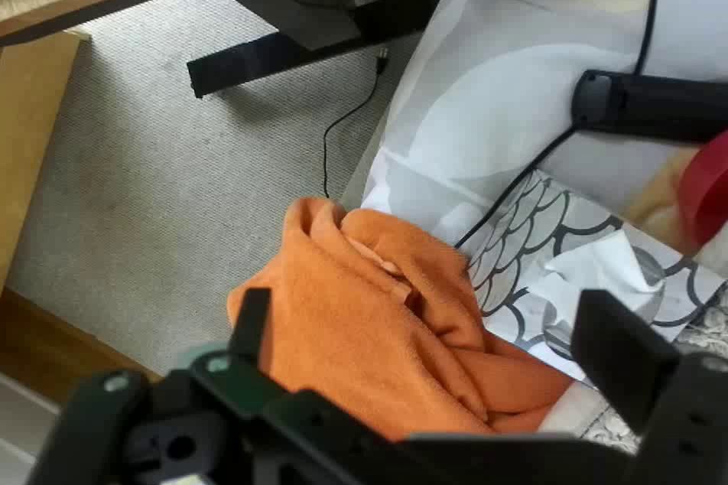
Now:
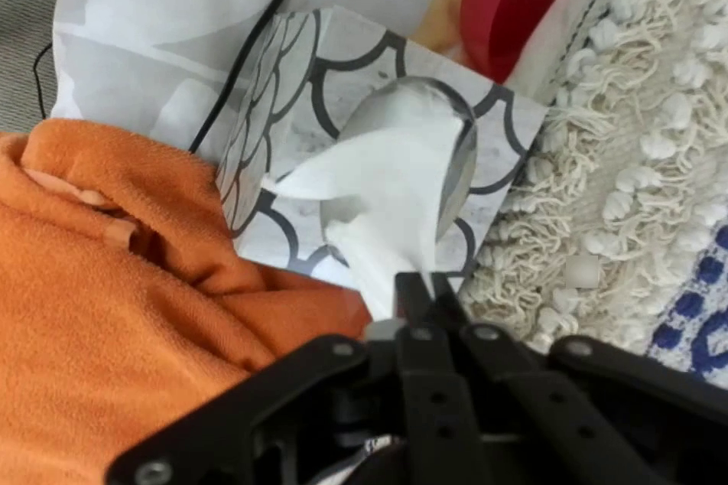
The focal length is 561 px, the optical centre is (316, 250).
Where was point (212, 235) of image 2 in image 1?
[458, 306]
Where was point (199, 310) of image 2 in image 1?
[439, 354]
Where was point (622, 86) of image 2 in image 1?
out of view
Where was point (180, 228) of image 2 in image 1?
[439, 297]
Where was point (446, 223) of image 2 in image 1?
hidden
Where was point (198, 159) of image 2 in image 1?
[459, 253]
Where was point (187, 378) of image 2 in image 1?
[421, 396]
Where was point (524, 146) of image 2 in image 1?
[702, 301]
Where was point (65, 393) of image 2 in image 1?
[345, 383]
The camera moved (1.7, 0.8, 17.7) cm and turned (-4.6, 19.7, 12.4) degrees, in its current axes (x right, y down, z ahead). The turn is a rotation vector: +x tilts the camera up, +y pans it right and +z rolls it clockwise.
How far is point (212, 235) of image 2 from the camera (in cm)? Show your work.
Same point in image 1: (458, 306)
Lens distortion: small
Corrected for the turn = (458, 306) rotated by (4.6, -19.7, -12.4) degrees = (267, 250)
Shift in x = 267 - 212 = 55 px
Pixels from centre = 267 - 316 = -49 px
Depth = (focal length × move right - pixels from centre × move ahead) / shift = (561 × 1.7 - (-49) × 17.7) / 55 = (953.7 - (-867.3)) / 55 = 1821 / 55 = 33.1 cm
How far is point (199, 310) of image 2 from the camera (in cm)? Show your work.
Same point in image 1: (439, 354)
Lens distortion: small
Corrected for the turn = (439, 354) rotated by (4.6, -19.7, -12.4) degrees = (259, 299)
Shift in x = 259 - 199 = 60 px
Pixels from centre = 259 - 316 = -57 px
Depth = (focal length × move right - pixels from centre × move ahead) / shift = (561 × 1.7 - (-57) × 17.7) / 60 = (953.7 - (-1008.9)) / 60 = 1962.6 / 60 = 32.7 cm
